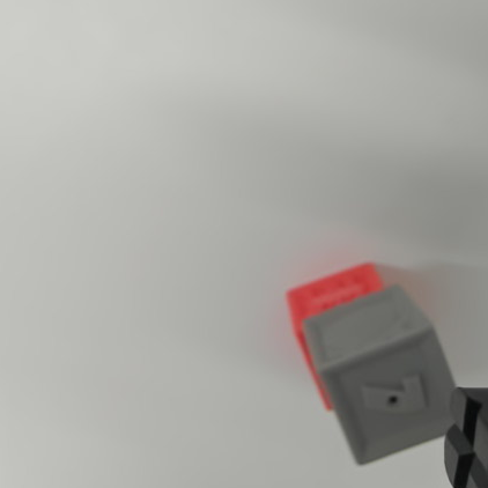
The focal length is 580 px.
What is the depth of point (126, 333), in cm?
37.2
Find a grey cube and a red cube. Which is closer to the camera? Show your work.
Grey cube: pixel (378, 371), depth ~ 25.9 cm
Red cube: pixel (328, 296), depth ~ 33.5 cm
Compare the depths: 25.9 < 33.5
Answer: grey cube
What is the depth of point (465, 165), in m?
0.335
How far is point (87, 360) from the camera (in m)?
0.379
